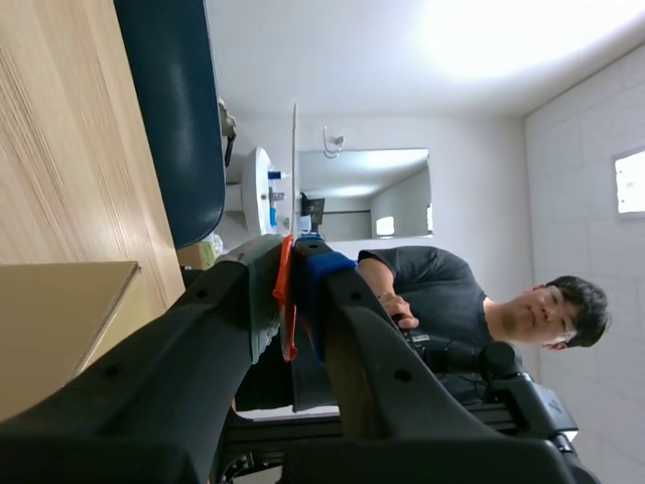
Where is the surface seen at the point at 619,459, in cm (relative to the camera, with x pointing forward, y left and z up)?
(202.2, -151.1, -114.1)

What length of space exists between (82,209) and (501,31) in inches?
72.83

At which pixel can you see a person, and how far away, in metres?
[474,303], 1.106 metres

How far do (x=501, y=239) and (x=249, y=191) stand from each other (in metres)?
1.682

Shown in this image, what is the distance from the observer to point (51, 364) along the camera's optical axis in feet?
0.466

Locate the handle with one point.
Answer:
[286, 296]

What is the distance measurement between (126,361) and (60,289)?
14.5 cm

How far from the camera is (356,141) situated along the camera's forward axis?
8.582ft

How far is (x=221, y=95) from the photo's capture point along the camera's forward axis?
221.1 centimetres

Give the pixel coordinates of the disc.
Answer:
(294,162)

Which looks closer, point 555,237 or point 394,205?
point 555,237

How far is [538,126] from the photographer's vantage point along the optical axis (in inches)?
98.61

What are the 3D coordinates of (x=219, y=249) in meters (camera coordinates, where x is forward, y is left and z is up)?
(2.193, 0.606, -0.055)

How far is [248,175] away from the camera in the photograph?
2.233 metres

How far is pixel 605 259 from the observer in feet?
6.687

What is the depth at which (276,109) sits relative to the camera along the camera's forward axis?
96.62 inches

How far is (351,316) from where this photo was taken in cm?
7.9

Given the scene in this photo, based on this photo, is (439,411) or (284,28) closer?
(439,411)

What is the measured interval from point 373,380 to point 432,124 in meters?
2.781

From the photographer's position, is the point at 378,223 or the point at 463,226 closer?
the point at 463,226
